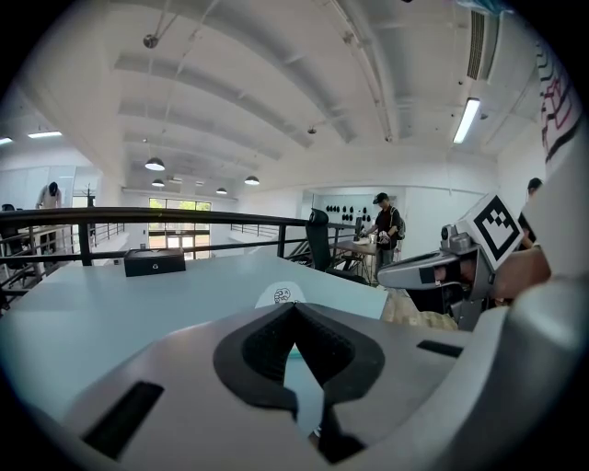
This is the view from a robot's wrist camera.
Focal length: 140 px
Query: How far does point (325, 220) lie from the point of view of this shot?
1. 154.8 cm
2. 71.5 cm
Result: 1. 154.8 cm
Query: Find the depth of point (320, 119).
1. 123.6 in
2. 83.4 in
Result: 1. 123.6 in
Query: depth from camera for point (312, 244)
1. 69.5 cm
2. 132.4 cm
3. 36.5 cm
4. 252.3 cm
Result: 2. 132.4 cm
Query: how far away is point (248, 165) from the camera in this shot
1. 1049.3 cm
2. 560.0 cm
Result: 2. 560.0 cm
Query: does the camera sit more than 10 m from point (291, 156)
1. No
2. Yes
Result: 1. No
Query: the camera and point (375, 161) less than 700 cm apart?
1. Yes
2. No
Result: 1. Yes
